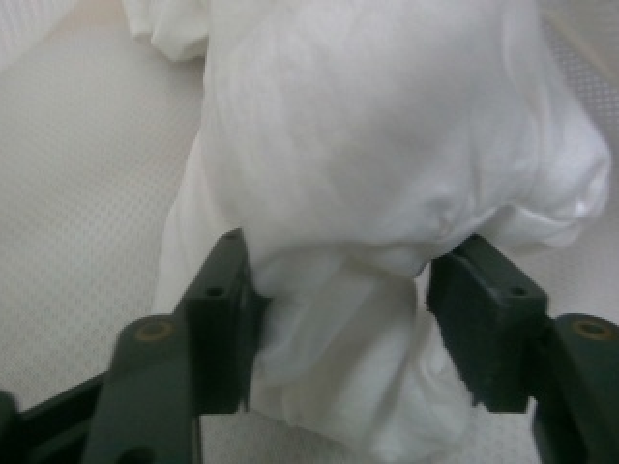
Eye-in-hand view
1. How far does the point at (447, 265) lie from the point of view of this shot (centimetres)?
8.2 cm
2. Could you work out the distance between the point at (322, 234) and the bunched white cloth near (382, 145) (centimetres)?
1.8 cm
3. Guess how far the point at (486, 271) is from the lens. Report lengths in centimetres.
7.5 cm
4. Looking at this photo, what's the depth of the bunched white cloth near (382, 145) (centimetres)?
7.2 cm
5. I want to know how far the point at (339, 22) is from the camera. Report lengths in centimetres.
7.5 cm
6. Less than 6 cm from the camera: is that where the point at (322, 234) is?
No
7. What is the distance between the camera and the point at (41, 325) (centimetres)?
13.1 cm
